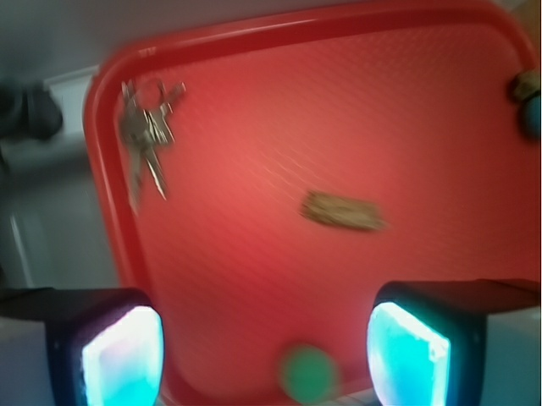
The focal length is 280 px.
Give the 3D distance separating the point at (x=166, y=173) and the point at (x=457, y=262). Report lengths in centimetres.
26.8
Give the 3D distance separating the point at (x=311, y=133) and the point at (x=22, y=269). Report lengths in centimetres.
29.0
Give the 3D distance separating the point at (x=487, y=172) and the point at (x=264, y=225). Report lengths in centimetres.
21.3
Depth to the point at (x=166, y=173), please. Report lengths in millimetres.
229
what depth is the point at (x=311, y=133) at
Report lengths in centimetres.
23.5
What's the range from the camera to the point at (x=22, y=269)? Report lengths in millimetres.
242
